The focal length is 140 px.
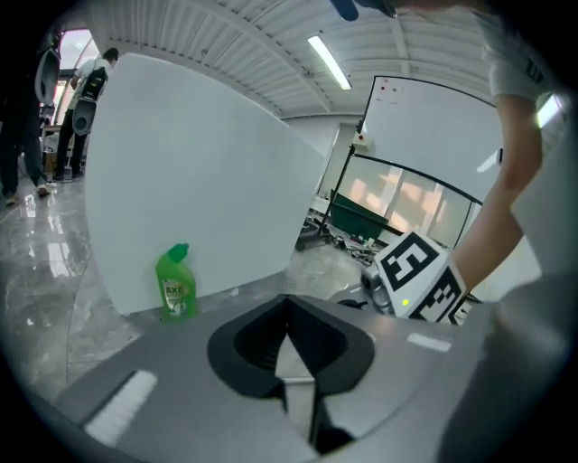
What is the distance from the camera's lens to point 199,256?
0.809 ft

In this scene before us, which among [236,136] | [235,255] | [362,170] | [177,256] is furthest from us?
[362,170]

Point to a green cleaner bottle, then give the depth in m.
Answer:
(177,284), 0.180 m

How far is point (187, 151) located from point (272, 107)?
13.288ft

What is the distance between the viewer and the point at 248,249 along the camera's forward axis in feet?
1.123

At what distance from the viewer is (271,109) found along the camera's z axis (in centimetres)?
281.0

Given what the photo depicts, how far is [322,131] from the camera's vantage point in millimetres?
2554

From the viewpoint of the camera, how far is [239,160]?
0.223 m

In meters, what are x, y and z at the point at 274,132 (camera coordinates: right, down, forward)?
(-0.028, -0.204, 0.241)

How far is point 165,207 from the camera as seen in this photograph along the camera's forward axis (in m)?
0.167

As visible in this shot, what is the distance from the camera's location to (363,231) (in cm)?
174.3

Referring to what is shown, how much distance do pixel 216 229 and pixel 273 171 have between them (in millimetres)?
173

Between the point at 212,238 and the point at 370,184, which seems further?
the point at 370,184

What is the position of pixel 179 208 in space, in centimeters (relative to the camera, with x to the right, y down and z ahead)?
(-17.4, -3.9, 18.4)

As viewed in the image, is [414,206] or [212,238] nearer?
[212,238]

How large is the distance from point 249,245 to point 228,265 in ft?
0.239

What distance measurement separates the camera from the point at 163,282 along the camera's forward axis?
0.545ft

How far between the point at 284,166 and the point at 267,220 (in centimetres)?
13.8
